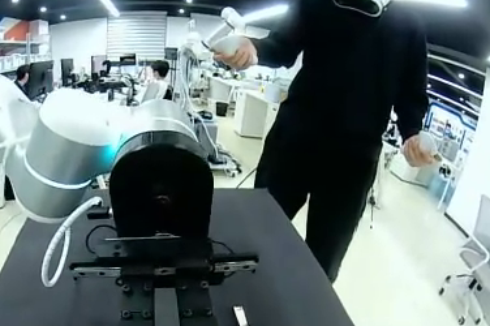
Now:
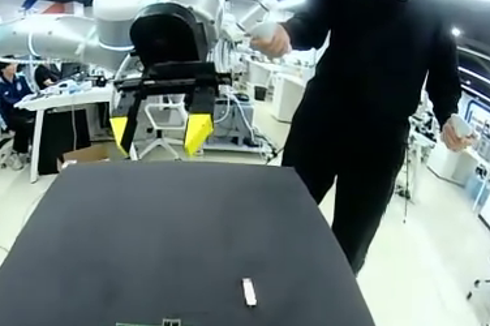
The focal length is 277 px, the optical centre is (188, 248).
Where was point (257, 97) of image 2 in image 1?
[219, 113]
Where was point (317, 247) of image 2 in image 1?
[297, 265]
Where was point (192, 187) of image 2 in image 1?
hidden
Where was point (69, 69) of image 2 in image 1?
[35, 90]
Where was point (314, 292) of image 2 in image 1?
[302, 312]
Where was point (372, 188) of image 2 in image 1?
[344, 203]
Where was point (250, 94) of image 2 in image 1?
[212, 110]
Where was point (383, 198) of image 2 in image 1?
[356, 213]
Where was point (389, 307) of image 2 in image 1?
[363, 311]
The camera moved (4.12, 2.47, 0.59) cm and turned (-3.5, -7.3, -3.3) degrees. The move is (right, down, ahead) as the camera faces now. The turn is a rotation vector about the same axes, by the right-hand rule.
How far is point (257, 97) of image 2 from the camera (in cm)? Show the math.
Match in image 1: (219, 113)
Lens distortion: too large to triangulate
Estimated depth ≈ 431.7 cm
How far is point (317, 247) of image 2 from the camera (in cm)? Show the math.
Match in image 1: (297, 265)
Lens distortion: too large to triangulate
Estimated depth ≈ 49.8 cm
